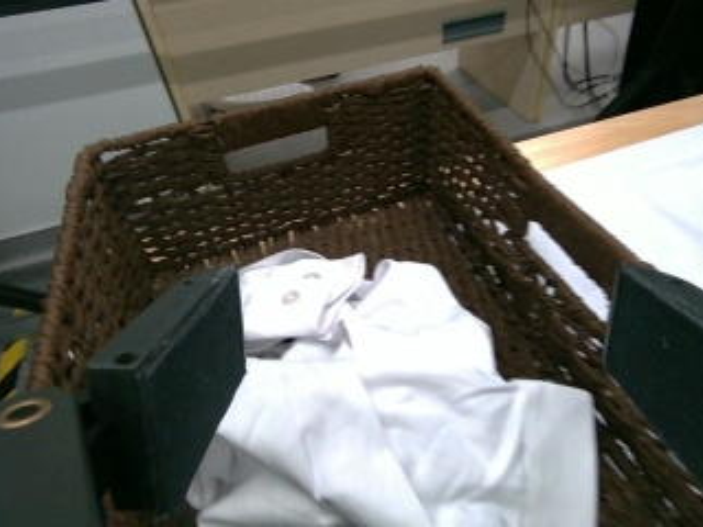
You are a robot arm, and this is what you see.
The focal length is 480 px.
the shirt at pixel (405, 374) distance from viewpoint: 0.21 metres
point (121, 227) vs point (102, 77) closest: point (121, 227)
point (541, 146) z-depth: 0.51 metres
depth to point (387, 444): 0.19 metres
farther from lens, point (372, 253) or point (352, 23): point (352, 23)
